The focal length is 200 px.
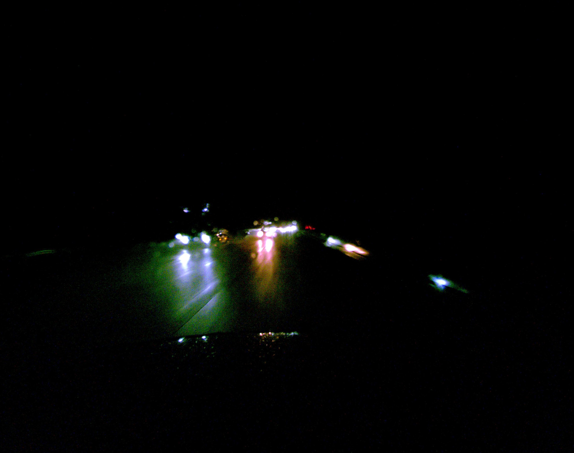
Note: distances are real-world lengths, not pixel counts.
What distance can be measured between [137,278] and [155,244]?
1826cm

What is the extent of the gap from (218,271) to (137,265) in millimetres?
5136

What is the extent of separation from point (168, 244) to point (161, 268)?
48.4ft

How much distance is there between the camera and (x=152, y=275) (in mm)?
7716

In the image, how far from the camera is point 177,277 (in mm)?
7276

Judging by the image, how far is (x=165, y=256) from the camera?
12.8 m

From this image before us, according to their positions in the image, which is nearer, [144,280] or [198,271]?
[144,280]

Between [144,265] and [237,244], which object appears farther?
[237,244]

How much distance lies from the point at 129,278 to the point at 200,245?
33.3ft

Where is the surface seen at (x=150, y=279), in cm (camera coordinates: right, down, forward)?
(-482, 177, 708)

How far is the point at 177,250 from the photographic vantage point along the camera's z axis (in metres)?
16.2

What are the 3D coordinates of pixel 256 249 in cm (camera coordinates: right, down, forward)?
(-242, 161, 1547)

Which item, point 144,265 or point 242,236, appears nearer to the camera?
point 144,265

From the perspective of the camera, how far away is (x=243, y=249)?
51.9 ft

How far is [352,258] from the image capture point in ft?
31.0

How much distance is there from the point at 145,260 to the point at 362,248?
467 inches

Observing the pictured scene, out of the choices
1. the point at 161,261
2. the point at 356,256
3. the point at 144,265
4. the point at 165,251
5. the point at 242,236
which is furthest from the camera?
the point at 242,236

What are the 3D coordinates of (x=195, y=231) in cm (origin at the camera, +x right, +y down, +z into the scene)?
(-786, 20, 1719)

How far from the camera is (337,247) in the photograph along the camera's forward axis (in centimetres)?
1266

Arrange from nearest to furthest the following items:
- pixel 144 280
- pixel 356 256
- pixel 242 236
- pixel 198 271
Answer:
pixel 144 280 → pixel 198 271 → pixel 356 256 → pixel 242 236

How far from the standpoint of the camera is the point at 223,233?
66.8ft

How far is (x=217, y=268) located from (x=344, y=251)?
21.4ft

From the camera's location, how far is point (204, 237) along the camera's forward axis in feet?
56.4
